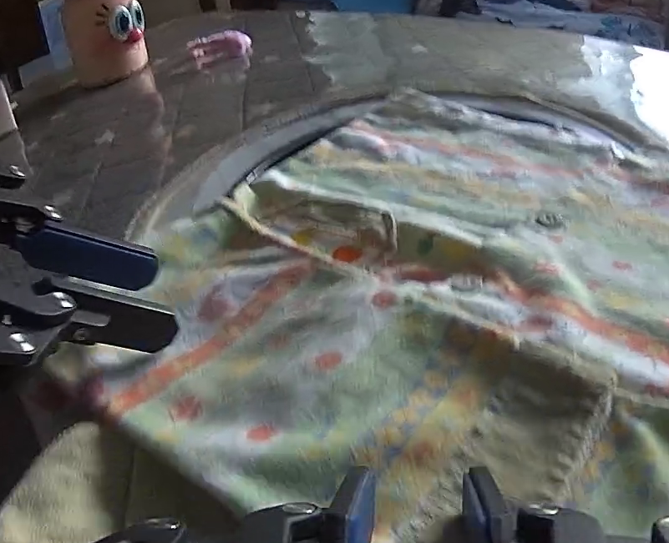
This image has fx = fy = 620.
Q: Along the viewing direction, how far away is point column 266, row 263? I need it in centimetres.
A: 26.5 cm.
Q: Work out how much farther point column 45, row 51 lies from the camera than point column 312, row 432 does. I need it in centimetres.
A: 399.9 cm.
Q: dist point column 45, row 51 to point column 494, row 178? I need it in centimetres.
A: 479.5 cm.
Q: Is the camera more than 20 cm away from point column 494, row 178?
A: Yes.
